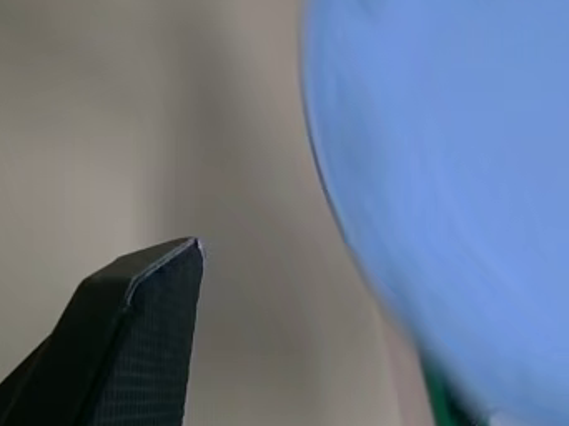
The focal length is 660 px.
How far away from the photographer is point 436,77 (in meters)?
0.173

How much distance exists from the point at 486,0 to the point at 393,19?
33 mm

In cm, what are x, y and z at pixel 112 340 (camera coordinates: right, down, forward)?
(-1.8, 1.3, 7.0)

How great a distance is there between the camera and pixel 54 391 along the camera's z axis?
0.212ft

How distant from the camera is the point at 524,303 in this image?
0.158 meters

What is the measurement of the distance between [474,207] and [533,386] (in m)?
0.046

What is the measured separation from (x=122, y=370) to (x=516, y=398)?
0.110m

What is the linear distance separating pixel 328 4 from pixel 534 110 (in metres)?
0.066

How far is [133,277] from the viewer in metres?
0.079

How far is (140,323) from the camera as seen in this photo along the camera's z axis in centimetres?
7.5

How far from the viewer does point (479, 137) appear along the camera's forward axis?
0.173m

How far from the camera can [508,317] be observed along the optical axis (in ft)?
0.508

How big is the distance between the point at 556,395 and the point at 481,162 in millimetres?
61

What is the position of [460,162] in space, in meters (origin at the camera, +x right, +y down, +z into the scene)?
(0.046, -0.013, 0.168)

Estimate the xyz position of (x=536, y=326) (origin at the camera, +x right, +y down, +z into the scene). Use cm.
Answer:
(6.2, 2.8, 15.6)

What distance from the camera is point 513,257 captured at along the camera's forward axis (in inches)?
6.43

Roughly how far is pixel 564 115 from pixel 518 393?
0.270 feet

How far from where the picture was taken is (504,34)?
183 millimetres
